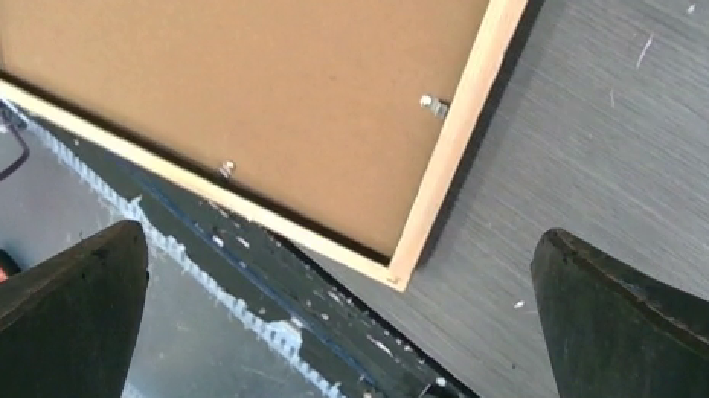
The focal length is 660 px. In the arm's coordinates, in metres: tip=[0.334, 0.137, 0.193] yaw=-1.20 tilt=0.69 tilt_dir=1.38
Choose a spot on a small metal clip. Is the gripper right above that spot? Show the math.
Small metal clip: at (429, 102)
Spot straight below the gripper: (591, 20)
Error right in the picture ≈ -0.070 m
Error up in the picture ≈ -0.054 m
Picture right, in the arm's axes = (cos(yaw), sin(yaw)) = (cos(-1.20), sin(-1.20)) = (0.362, -0.932)
Picture up, in the arm's axes = (-sin(yaw), cos(yaw)) = (0.932, 0.362)
Move = error right × picture right + error up × picture up = -0.070 × (0.362, -0.932) + (-0.054) × (0.932, 0.362) = (-0.076, 0.046) m
New position = tip + move = (0.334, 0.137) + (-0.076, 0.046) = (0.258, 0.183) m
Length of the move = √((-0.076)² + 0.046²) = 0.089 m
Lined up (within 0.02 m)? 0.089 ≥ 0.02, so no
